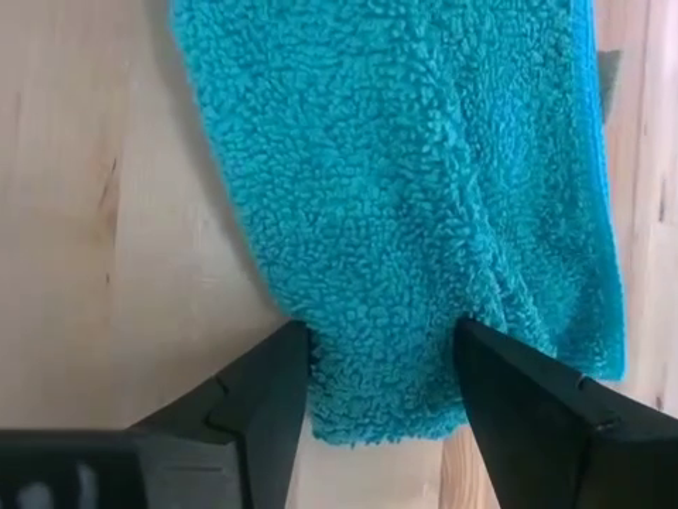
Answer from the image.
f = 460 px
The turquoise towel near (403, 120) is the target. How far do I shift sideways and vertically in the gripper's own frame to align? Right: 0.2 in / up: 1.9 in
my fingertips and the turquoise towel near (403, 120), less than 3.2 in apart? Yes
